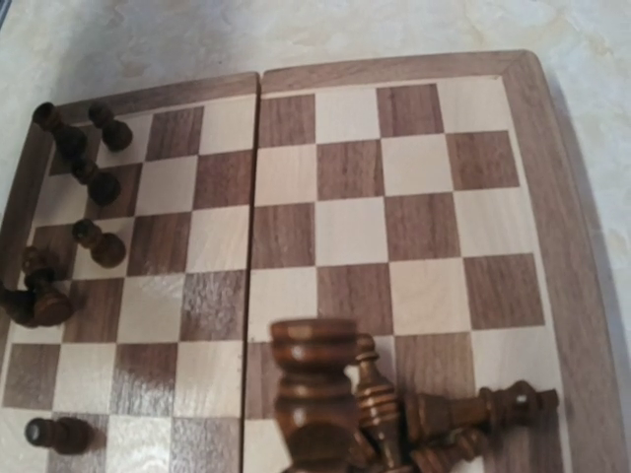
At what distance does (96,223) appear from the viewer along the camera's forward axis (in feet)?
0.773

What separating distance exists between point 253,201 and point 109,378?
3.95 inches

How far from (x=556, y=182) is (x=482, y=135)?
0.040 metres

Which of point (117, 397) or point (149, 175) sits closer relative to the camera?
point (117, 397)

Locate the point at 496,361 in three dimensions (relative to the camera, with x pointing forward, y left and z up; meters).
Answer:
(0.180, -0.070, -0.047)

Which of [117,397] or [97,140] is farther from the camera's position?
[97,140]

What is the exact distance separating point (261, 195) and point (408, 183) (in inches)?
2.58

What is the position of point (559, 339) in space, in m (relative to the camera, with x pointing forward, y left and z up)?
(0.180, -0.096, -0.039)

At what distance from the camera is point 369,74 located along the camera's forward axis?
24.5cm

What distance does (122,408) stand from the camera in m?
0.195

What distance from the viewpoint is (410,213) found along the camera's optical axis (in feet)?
0.691

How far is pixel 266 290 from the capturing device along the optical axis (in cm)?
20.6

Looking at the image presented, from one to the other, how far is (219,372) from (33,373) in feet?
0.302

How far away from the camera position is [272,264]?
0.211 m

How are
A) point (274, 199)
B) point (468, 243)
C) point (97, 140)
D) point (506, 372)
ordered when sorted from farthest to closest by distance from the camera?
point (97, 140) → point (274, 199) → point (468, 243) → point (506, 372)

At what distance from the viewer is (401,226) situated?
0.685 feet

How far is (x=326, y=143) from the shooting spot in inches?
9.13

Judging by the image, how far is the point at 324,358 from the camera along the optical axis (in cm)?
8.4

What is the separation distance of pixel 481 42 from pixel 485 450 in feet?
0.732

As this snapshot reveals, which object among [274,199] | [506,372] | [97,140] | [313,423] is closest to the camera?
[313,423]

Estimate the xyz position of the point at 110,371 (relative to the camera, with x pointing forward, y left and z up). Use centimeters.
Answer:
(20.3, 8.5, -5.8)

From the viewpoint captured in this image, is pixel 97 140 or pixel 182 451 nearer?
pixel 182 451

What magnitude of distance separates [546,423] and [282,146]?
6.43 inches
